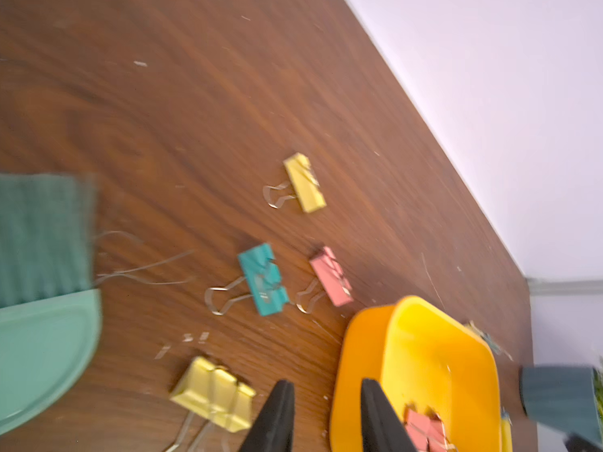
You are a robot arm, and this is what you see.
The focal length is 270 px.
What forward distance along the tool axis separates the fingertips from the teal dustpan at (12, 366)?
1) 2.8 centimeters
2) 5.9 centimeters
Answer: 1) 2.8 centimeters
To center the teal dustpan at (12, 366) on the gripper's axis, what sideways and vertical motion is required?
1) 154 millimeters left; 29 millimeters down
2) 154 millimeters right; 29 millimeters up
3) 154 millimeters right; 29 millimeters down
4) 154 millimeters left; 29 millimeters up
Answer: 1) 154 millimeters left; 29 millimeters down
